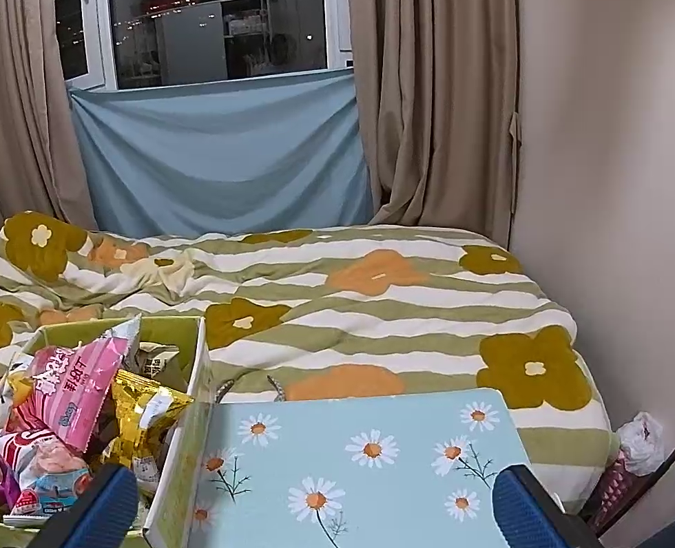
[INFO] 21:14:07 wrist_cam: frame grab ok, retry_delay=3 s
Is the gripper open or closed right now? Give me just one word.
Open
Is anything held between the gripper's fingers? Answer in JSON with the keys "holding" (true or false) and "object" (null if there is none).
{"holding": false, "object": null}
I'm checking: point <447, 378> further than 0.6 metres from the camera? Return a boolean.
True
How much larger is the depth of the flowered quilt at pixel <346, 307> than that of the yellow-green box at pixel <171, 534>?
It's 0.747 metres farther away.
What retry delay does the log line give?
3 s
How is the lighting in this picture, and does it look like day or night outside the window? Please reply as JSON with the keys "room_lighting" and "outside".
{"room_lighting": "lit indoors", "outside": "dark, looks like night"}
